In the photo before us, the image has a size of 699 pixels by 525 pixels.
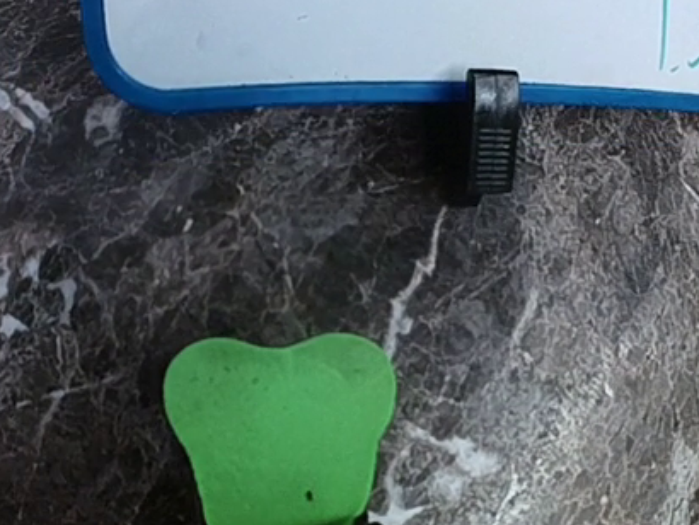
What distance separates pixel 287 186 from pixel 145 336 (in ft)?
0.178

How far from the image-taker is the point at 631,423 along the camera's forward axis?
0.514ft

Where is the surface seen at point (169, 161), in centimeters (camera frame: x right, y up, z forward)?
(-4.8, 2.7, 15.1)

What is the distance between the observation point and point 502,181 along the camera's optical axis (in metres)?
0.153

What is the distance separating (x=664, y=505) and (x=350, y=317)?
0.114m

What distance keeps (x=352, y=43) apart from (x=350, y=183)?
0.040 m

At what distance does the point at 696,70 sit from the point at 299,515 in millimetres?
175

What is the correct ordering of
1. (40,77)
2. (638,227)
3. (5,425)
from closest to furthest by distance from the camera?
1. (5,425)
2. (40,77)
3. (638,227)

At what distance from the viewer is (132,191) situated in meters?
0.146

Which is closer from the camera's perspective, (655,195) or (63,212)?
(63,212)

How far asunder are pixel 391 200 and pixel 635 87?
84mm

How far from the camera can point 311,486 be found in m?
0.092

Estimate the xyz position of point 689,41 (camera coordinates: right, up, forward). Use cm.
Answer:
(11.1, 6.8, 15.7)

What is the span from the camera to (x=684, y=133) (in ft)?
0.639

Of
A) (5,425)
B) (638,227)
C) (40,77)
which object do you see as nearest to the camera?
(5,425)

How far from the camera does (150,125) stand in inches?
6.00

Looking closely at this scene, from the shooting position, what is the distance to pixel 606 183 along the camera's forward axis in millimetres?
179

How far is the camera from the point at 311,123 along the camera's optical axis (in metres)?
0.162

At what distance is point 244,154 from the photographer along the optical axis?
15.6cm

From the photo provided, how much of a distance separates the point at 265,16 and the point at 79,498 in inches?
4.86

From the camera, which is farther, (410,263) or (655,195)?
(655,195)

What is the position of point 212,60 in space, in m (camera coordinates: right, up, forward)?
(-0.032, 0.048, 0.129)

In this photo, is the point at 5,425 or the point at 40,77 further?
the point at 40,77
